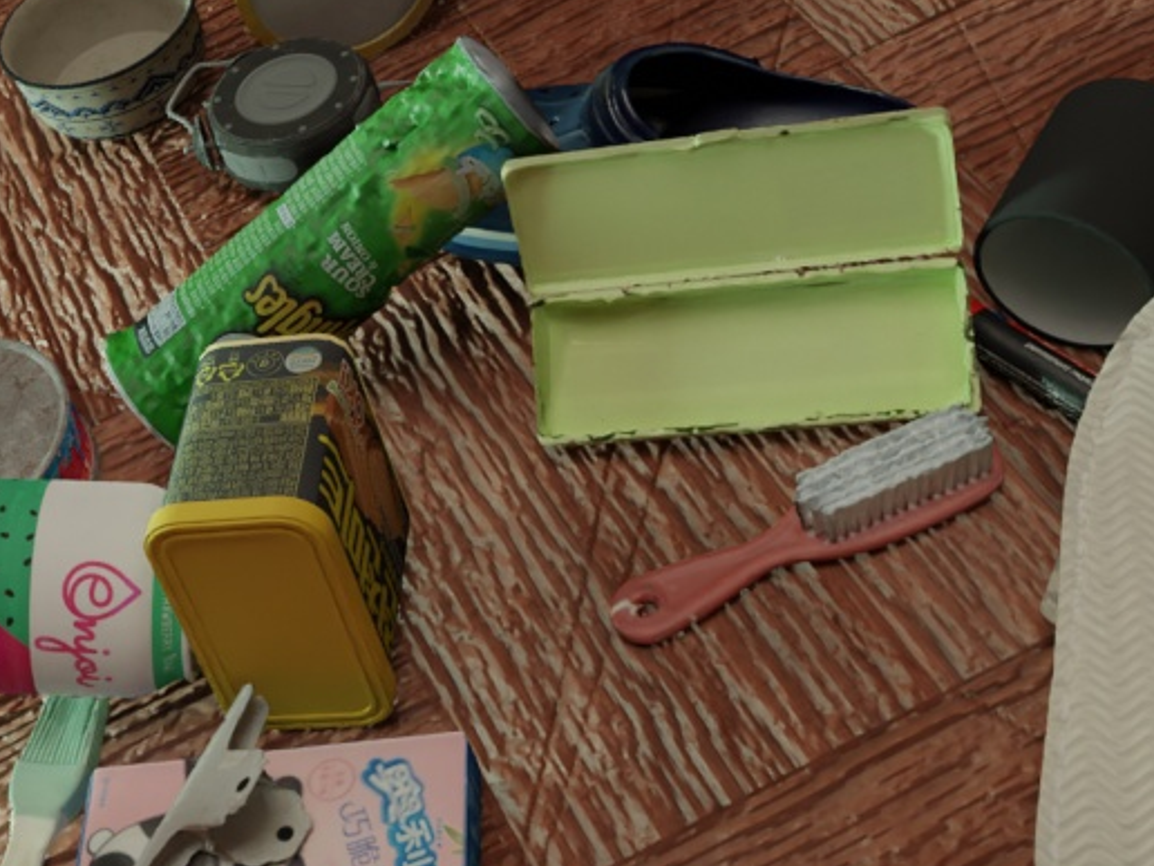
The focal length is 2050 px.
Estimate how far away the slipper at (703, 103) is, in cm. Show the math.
Opposite edges: (451, 253), (865, 88)
Actual size parallel to the image plane ≈ 20.8 cm
Size in the image = √((865 − 451)² + (253 − 88)²) = 446 px
Depth = focal length × actual size ÷ size in the image = 2050 × 20.8 ÷ 446 = 95.6 cm
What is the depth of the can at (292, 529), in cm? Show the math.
Opposite edges: (309, 332), (279, 729)
Actual size parallel to the image plane ≈ 15.9 cm
Size in the image = √((309 − 279)² + (729 − 332)²) = 398 px
Depth = focal length × actual size ÷ size in the image = 2050 × 15.9 ÷ 398 = 81.9 cm
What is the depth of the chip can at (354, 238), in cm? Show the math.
Opposite edges: (134, 412), (520, 88)
Actual size parallel to the image plane ≈ 22.6 cm
Size in the image = √((520 − 134)² + (412 − 88)²) = 504 px
Depth = focal length × actual size ÷ size in the image = 2050 × 22.6 ÷ 504 = 91.9 cm
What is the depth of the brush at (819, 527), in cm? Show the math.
Opposite edges: (610, 607), (993, 442)
Actual size parallel to the image plane ≈ 16.7 cm
Size in the image = √((993 − 610)² + (607 − 442)²) = 417 px
Depth = focal length × actual size ÷ size in the image = 2050 × 16.7 ÷ 417 = 82.1 cm
